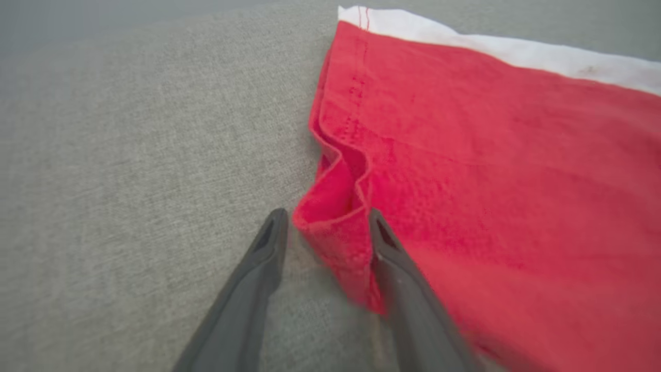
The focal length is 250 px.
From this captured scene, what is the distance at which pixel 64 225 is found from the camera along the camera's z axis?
0.256 ft

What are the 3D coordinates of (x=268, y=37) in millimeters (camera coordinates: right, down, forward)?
(-33, -86, 133)

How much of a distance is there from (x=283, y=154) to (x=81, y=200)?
0.231 feet

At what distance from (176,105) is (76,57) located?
6.2 centimetres

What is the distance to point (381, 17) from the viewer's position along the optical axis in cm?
14.5

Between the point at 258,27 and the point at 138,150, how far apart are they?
0.094 m

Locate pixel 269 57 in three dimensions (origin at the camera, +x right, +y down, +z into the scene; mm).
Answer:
(-31, -70, 125)

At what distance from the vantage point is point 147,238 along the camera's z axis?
8.1cm

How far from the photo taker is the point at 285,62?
124 mm

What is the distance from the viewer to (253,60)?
0.122 metres

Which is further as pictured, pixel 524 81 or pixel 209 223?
pixel 524 81

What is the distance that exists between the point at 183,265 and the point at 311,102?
0.085 m

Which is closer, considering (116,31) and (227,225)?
(227,225)

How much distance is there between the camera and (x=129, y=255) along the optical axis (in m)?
0.078

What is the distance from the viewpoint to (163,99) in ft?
0.343

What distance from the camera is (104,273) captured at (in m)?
0.075

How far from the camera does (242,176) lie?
0.094 metres

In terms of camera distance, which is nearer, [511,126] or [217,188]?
[217,188]

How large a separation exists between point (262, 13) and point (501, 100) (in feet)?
0.462

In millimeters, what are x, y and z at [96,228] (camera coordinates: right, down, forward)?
(-77, 10, 80)

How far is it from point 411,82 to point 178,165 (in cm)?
11.3
